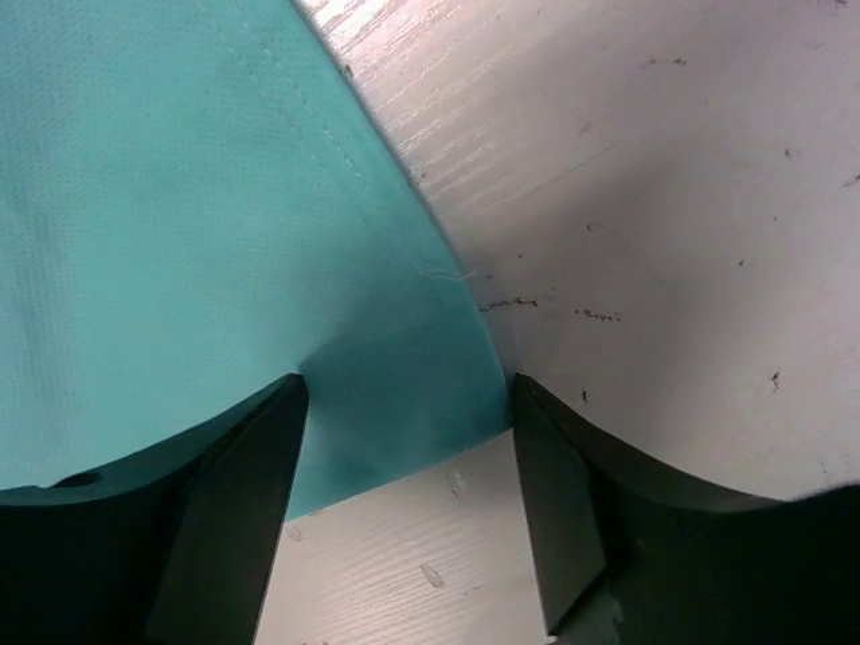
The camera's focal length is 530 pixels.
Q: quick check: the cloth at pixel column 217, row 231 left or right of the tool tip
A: left
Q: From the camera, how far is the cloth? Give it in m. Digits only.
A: 0.130
